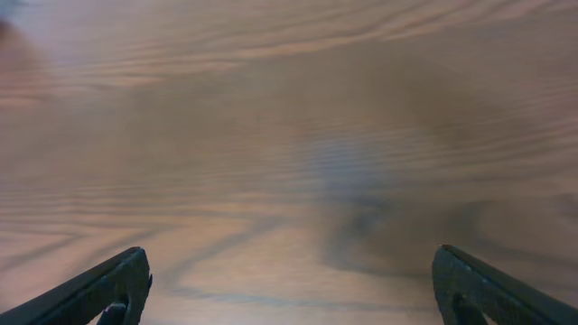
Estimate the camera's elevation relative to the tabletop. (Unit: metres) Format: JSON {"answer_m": 0.24}
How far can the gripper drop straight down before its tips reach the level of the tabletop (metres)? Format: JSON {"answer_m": 0.14}
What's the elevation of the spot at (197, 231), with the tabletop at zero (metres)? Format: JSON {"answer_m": 0.00}
